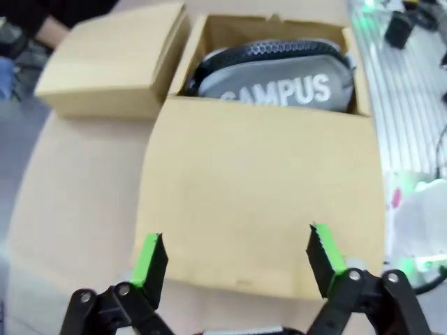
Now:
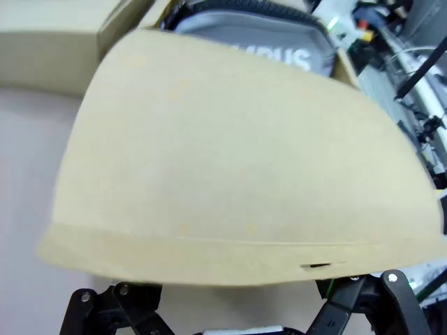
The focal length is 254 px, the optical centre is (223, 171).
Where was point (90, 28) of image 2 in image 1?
[143, 84]
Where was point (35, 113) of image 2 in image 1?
[120, 138]
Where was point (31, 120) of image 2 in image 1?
[118, 143]
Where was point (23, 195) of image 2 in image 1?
[121, 195]
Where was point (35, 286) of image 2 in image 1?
[133, 252]
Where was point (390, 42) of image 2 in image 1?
[440, 1]
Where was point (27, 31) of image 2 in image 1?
[98, 88]
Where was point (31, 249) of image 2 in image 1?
[130, 229]
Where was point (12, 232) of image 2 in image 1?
[116, 220]
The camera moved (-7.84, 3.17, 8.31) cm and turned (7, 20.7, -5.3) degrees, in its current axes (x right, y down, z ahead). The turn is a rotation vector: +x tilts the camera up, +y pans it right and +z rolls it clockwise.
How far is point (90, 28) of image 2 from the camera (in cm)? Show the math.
In image 1: (143, 84)
Lens distortion: too large to triangulate
Depth by eye ≈ 17.0 cm
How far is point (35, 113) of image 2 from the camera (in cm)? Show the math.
In image 1: (120, 138)
Lens distortion: too large to triangulate
Depth by eye ≈ 21.7 cm
